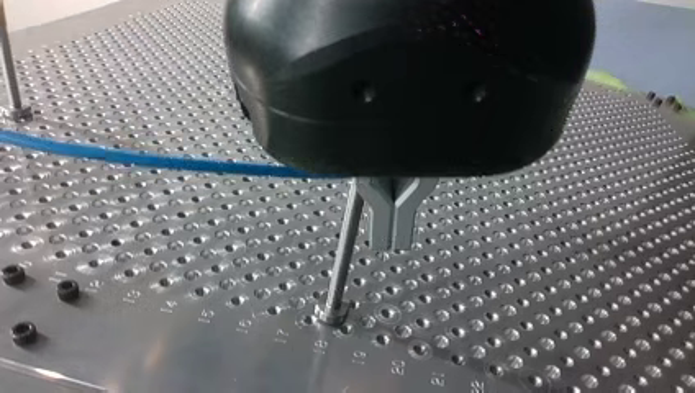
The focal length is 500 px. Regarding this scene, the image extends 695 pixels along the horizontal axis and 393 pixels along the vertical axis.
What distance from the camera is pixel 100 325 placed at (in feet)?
0.779

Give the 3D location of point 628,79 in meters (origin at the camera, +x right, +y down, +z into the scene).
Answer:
(0.508, -0.235, 0.918)

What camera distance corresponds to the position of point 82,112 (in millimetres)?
410

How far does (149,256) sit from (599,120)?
56.9 centimetres

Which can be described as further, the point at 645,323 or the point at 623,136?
the point at 623,136

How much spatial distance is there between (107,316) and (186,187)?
125mm

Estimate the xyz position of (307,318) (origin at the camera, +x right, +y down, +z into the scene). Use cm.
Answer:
(-2.4, 5.9, 26.5)

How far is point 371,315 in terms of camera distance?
27.4 centimetres

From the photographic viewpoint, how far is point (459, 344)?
268mm

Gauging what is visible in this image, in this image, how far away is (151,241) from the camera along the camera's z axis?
293 mm

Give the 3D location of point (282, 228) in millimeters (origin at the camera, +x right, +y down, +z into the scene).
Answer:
(-45, 14, 327)

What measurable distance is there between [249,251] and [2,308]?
124 millimetres

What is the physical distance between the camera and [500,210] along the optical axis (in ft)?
1.302

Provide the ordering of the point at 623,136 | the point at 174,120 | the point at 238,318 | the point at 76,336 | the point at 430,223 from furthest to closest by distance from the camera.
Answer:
1. the point at 623,136
2. the point at 174,120
3. the point at 430,223
4. the point at 238,318
5. the point at 76,336

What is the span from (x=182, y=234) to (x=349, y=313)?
0.114 metres

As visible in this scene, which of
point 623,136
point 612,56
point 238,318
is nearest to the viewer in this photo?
point 238,318

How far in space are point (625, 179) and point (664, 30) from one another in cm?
72.4

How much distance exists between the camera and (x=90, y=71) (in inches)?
19.08

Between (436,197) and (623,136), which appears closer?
(436,197)

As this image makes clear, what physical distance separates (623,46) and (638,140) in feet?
1.612

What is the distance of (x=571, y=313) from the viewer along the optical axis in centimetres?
30.6

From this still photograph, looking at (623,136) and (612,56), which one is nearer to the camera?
(623,136)

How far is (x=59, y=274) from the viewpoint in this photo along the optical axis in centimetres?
25.9
